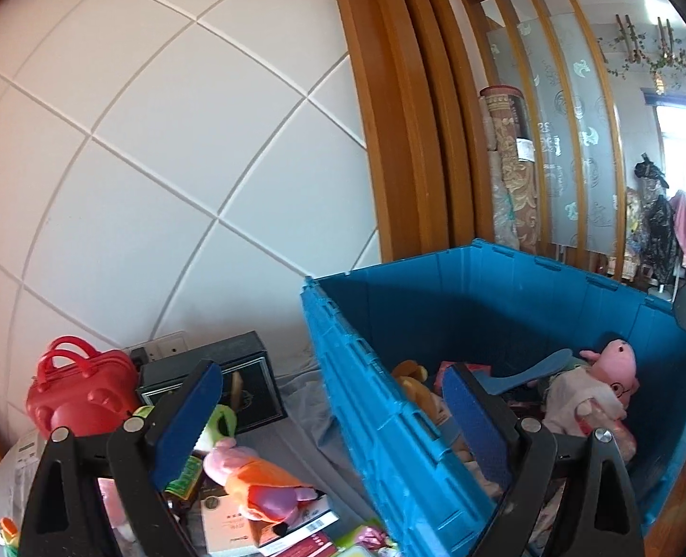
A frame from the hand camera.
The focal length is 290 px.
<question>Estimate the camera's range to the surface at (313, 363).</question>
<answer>Estimated at 0.762 m.</answer>
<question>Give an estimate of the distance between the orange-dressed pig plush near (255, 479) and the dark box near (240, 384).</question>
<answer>Close to 0.229 m.</answer>
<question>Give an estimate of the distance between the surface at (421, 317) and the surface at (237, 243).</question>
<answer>About 0.477 m, straight-line.</answer>
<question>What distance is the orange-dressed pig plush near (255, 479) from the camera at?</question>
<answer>About 0.307 m.</answer>
